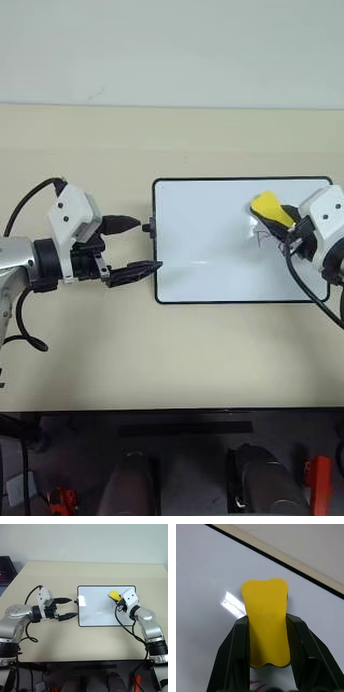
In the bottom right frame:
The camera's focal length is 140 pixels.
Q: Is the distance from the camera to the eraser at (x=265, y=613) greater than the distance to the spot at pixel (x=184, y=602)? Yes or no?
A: no
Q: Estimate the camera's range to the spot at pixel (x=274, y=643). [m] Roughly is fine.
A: From the lens, the spot at pixel (x=274, y=643) is about 0.09 metres away.
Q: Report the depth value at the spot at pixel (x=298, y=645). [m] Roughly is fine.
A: The spot at pixel (x=298, y=645) appears at a camera distance of 0.07 metres.
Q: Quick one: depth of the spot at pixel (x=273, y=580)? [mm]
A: The spot at pixel (x=273, y=580) is at a depth of 105 millimetres.
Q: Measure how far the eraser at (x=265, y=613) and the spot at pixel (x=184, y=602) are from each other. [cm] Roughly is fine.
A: The Euclidean distance from the eraser at (x=265, y=613) to the spot at pixel (x=184, y=602) measures 9 centimetres.
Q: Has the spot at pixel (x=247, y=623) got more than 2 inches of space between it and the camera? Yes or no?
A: yes
